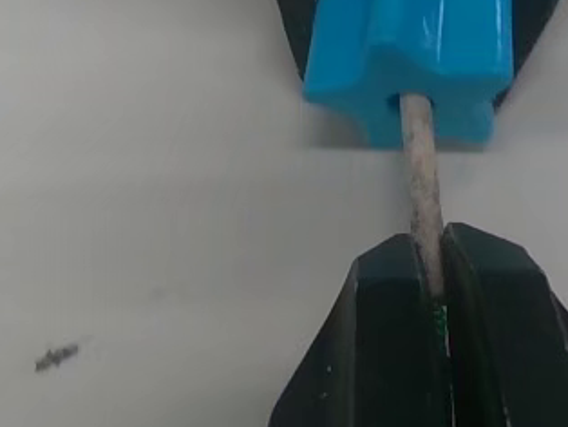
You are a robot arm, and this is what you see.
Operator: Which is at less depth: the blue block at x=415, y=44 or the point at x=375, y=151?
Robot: The blue block at x=415, y=44.
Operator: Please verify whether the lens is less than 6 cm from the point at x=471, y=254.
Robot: No.
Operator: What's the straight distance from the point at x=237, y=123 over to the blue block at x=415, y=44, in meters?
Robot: 0.04 m.
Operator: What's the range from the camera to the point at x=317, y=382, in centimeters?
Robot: 7 cm.
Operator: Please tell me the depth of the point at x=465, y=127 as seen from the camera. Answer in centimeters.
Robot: 11 cm.
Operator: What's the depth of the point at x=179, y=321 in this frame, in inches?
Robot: 5 in.
